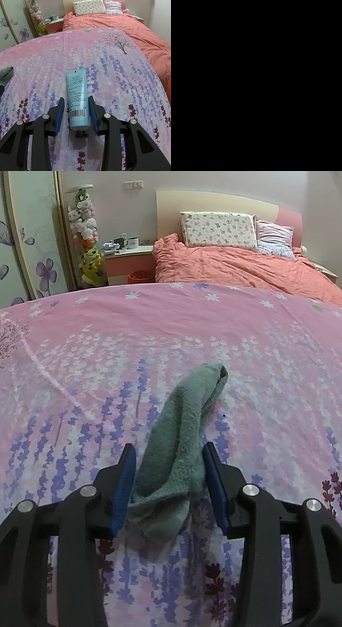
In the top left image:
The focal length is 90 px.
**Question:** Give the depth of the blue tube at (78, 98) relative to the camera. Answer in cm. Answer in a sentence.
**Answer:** In camera coordinates, the blue tube at (78, 98) has a depth of 11 cm.

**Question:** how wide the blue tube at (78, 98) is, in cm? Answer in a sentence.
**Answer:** The true width of the blue tube at (78, 98) is 3 cm.

